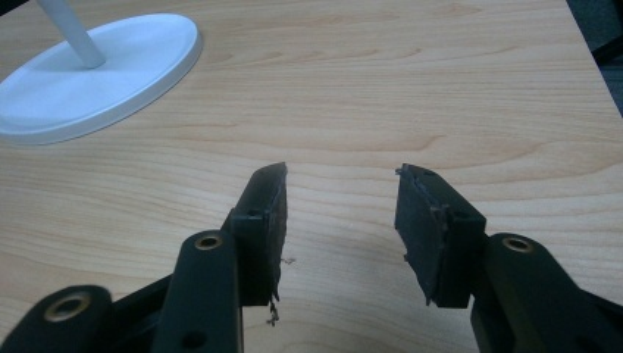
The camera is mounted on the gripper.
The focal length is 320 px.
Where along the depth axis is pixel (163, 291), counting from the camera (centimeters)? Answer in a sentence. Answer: That's 6.8 cm.
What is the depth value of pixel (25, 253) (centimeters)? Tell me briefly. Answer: Around 18.6 cm.
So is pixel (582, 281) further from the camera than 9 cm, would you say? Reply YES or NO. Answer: YES
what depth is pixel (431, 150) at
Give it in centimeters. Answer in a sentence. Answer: That's 18.2 cm.
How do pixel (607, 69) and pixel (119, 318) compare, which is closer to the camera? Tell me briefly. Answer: pixel (119, 318)
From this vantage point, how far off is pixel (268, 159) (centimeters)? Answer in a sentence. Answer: The camera is 20.0 cm from pixel (268, 159).
